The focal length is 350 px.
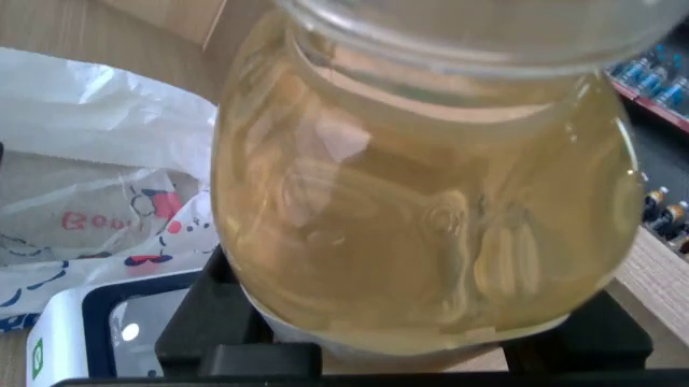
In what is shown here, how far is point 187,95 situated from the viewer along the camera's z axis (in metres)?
0.359

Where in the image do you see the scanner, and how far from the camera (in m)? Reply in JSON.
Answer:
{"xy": [93, 321], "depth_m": 0.196}

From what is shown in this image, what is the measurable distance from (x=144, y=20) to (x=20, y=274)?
61.5 cm

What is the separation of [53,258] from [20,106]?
0.139 metres

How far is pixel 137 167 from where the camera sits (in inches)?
14.21

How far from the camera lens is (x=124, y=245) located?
0.306 m

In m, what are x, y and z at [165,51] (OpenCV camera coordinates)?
(-0.333, -0.266, 0.653)

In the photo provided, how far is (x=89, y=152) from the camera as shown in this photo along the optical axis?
33.2 cm

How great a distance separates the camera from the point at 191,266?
270 mm

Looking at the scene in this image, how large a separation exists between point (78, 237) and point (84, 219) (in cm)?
2.1

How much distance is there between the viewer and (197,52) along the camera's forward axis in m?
0.717

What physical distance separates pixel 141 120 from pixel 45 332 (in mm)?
223

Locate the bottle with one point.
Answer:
(432, 194)

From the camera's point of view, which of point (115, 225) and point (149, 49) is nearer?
point (115, 225)

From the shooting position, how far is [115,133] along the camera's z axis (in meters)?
0.343

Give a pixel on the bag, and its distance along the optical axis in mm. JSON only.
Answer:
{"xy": [97, 184], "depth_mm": 330}

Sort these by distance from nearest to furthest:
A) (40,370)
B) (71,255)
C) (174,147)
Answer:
(40,370), (71,255), (174,147)

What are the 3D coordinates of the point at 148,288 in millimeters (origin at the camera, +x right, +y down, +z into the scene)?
(-125, 62, 224)

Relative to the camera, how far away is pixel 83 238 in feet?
0.949

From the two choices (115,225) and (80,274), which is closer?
(80,274)
